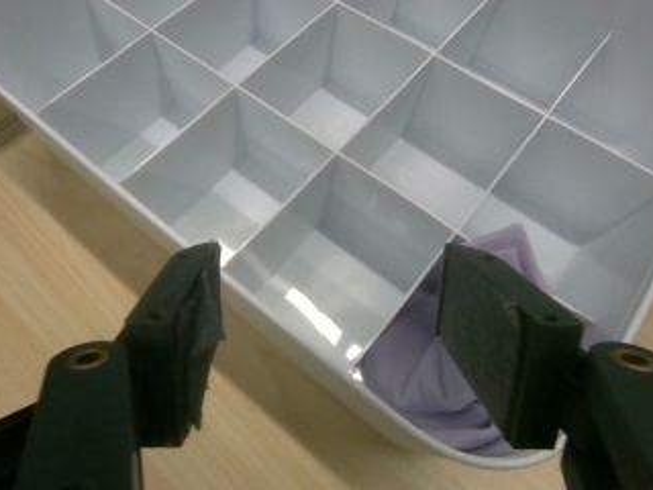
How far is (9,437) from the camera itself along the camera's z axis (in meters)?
0.06

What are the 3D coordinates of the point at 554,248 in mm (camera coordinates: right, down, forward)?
(118, 2, 242)

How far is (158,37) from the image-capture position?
224 mm

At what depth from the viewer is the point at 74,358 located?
0.206ft

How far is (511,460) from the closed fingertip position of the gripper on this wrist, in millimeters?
77

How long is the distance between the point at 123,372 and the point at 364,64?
9.27 inches

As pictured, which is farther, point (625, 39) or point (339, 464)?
point (625, 39)

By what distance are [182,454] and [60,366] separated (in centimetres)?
15.3

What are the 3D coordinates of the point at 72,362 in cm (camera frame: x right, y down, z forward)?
(-3.7, 1.7, 6.2)

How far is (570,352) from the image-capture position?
0.07m

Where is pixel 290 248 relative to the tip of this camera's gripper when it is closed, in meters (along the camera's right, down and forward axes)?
(-0.018, -0.005, 0.112)

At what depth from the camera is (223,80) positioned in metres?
0.21

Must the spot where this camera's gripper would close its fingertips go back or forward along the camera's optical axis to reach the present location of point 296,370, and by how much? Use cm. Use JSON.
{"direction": "forward", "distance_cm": 9.7}

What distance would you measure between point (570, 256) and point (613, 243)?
0.02 meters

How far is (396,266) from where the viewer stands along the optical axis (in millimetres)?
231

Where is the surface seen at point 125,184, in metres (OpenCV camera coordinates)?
(-0.087, -0.026, 0.185)

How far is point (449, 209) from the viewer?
24.9 centimetres

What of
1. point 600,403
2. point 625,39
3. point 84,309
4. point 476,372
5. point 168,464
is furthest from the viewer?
point 625,39

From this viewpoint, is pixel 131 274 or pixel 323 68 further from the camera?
pixel 323 68

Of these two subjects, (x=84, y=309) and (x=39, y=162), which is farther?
(x=39, y=162)

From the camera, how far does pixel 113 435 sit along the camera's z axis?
1.99 inches

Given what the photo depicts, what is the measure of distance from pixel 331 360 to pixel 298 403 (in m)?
0.08

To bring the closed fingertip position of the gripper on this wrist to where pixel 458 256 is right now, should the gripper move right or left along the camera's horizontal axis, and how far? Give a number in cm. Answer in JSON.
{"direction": "right", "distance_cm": 2.8}

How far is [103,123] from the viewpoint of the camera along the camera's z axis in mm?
233

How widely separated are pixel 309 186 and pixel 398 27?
175 millimetres

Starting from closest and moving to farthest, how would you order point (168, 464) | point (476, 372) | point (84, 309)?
point (476, 372) → point (168, 464) → point (84, 309)
